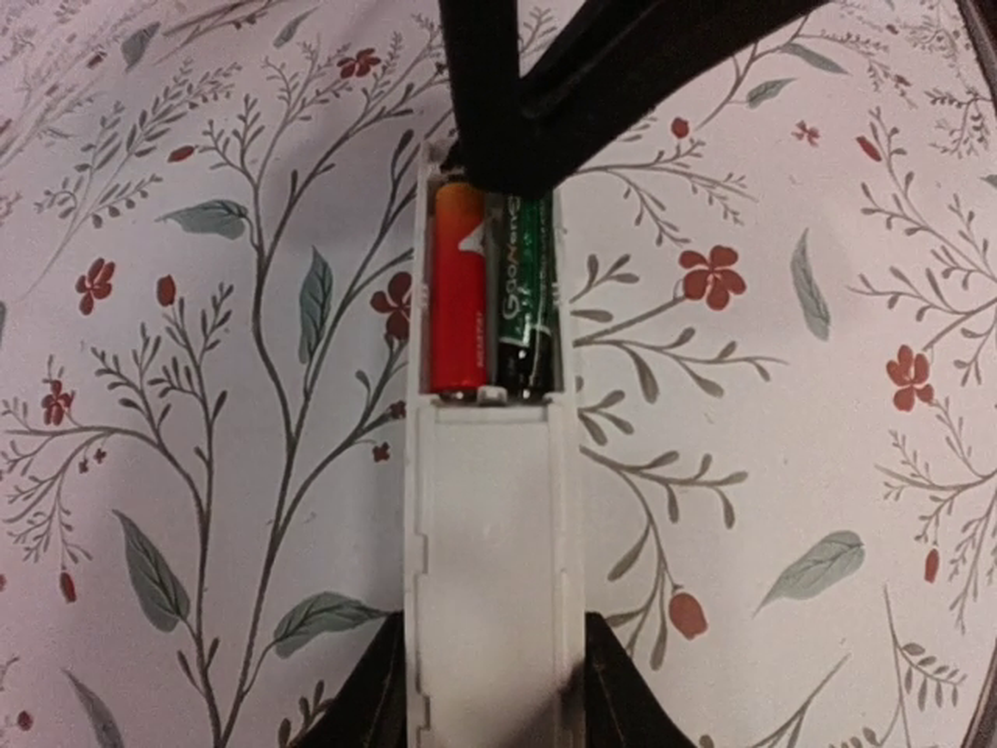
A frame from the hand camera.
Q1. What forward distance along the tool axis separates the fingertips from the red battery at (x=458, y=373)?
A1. 1.8 cm

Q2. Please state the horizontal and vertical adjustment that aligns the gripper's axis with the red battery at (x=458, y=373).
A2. 0.6 cm to the left; 4.8 cm up

